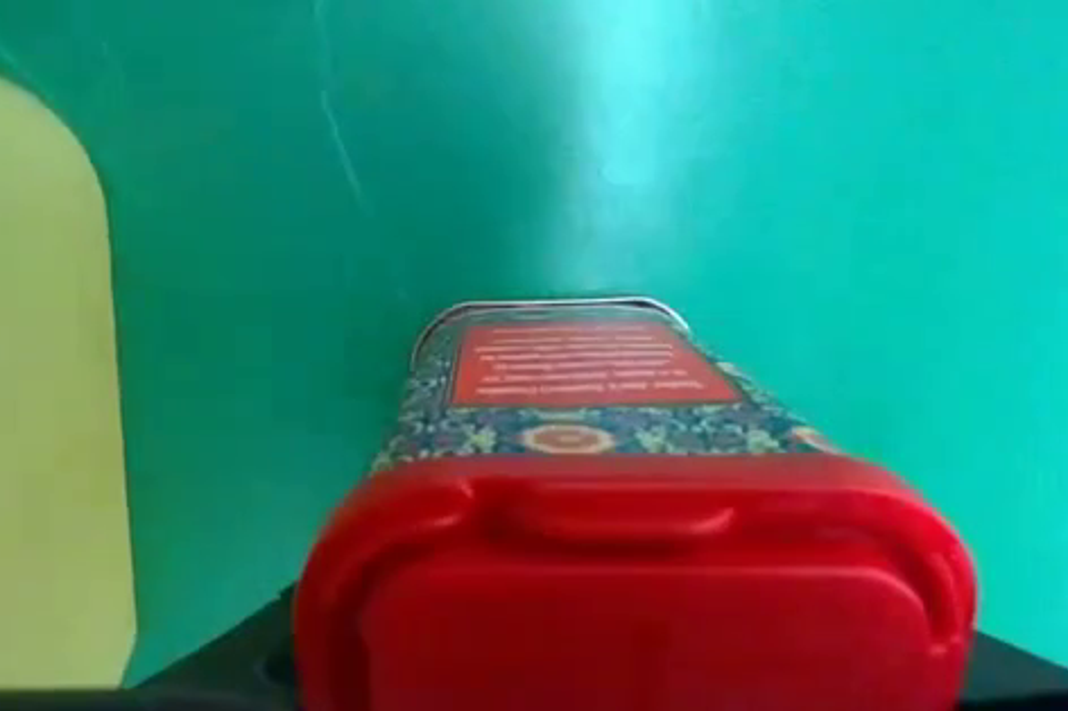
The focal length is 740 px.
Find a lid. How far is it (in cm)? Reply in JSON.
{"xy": [627, 632], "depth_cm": 5.2}
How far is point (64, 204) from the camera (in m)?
0.112
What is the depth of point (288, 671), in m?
0.062
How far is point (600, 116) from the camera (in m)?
0.115
